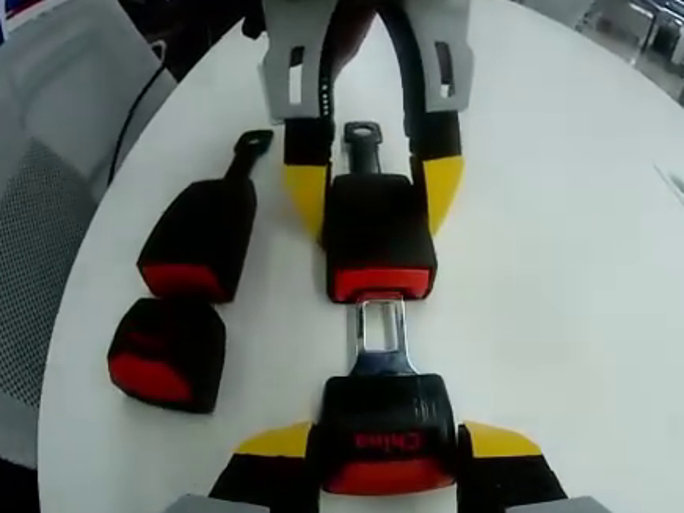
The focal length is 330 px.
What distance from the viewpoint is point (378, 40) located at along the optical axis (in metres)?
0.420

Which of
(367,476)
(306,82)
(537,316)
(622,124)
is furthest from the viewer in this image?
(622,124)

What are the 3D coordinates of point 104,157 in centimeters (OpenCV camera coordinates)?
(-24.3, -10.5, 26.4)

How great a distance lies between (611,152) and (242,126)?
1.268 ft

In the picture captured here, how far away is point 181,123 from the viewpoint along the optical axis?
29.7 centimetres

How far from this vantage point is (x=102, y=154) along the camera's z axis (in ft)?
0.866

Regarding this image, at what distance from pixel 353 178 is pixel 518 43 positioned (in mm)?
559

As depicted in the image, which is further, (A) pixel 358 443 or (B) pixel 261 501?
(A) pixel 358 443

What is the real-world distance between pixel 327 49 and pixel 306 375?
0.490 ft

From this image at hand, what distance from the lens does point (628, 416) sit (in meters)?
0.120

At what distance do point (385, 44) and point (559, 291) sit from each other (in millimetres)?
408

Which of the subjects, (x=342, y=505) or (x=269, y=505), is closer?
(x=269, y=505)

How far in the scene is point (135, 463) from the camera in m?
0.115

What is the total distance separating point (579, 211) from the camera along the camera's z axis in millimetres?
218

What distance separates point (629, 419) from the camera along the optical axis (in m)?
0.119

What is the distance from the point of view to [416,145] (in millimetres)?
155

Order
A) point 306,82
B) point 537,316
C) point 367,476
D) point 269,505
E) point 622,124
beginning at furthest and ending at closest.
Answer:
1. point 622,124
2. point 537,316
3. point 306,82
4. point 367,476
5. point 269,505

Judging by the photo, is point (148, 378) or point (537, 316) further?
point (537, 316)

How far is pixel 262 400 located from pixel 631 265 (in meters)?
0.274

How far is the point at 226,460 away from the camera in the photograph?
0.396 ft

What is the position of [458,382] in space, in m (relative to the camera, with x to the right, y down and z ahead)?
(0.055, 0.059, 0.143)

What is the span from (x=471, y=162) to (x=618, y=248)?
0.465 ft

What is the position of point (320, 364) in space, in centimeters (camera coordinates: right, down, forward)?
(-1.0, 5.0, 15.0)
